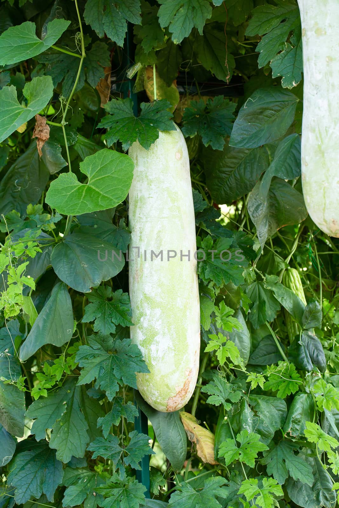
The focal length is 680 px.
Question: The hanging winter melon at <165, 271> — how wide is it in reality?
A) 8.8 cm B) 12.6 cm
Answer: B) 12.6 cm

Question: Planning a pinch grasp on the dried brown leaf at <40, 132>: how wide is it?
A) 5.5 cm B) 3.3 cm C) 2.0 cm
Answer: B) 3.3 cm

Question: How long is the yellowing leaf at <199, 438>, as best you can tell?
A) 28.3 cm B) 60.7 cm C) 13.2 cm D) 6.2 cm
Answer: C) 13.2 cm

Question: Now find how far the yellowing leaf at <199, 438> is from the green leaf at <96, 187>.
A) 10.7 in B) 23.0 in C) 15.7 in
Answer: B) 23.0 in

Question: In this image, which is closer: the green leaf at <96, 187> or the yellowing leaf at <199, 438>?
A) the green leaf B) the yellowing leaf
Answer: A) the green leaf

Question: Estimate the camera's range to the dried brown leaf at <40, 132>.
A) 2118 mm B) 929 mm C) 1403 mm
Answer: C) 1403 mm

